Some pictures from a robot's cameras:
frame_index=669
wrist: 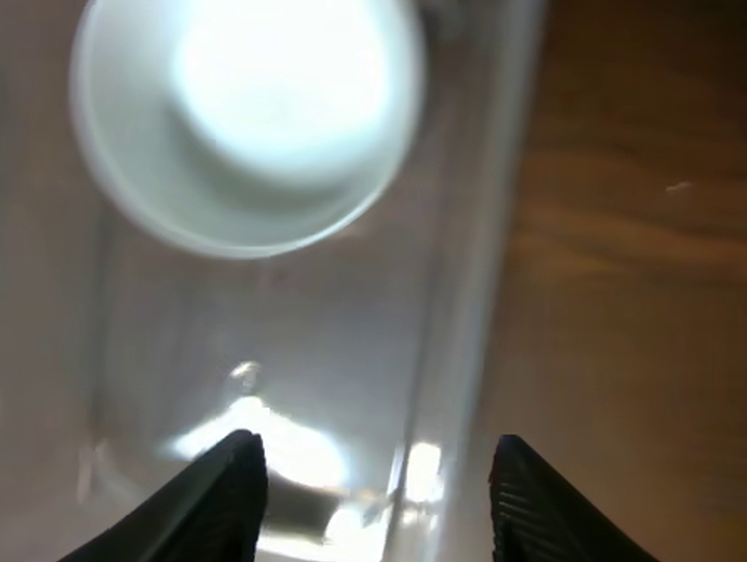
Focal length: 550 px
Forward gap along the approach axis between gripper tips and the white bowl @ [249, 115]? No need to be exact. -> 0.15 m
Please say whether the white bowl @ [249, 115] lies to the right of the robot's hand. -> Nope
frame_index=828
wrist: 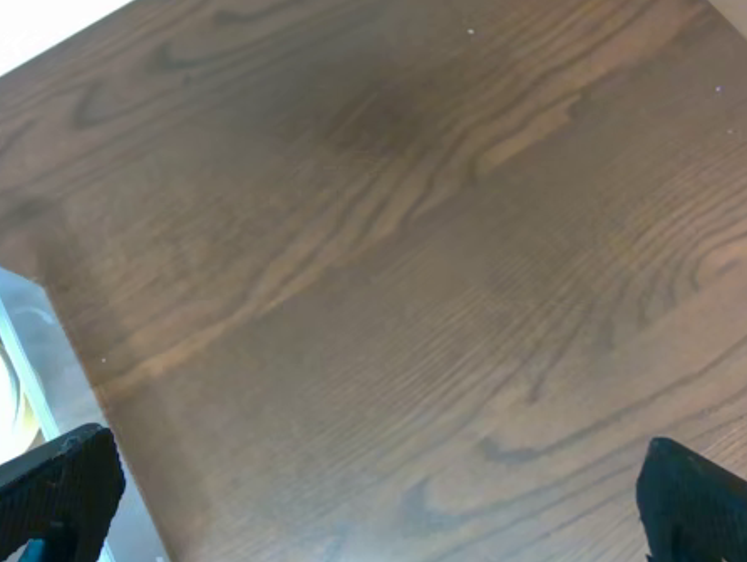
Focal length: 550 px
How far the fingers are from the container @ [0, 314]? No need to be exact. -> 0.38 m
